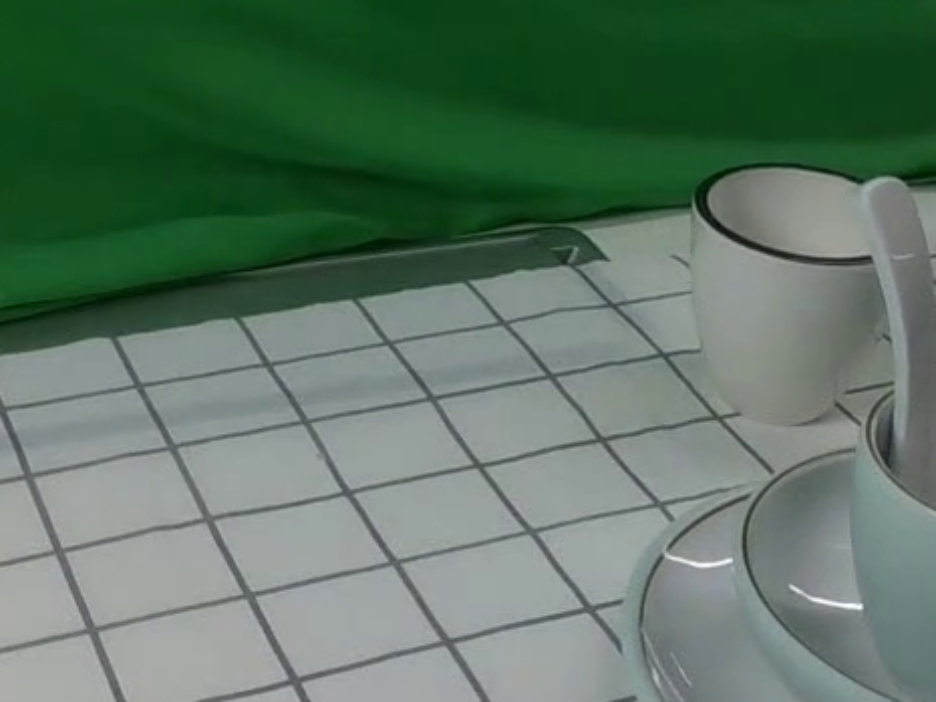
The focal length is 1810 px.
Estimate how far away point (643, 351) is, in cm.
68.5
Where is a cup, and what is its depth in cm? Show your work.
Position in the image: (784, 282)
Edge pixels: (762, 165), (808, 420)
Size in the image = √((808 - 762)² + (420 - 165)²) = 259 px
True size ≈ 9.3 cm
Distance from the camera = focal length × true size / size in the image = 1810 × 9.3 / 259 = 65.0 cm
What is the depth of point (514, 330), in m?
0.689
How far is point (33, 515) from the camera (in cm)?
56.7
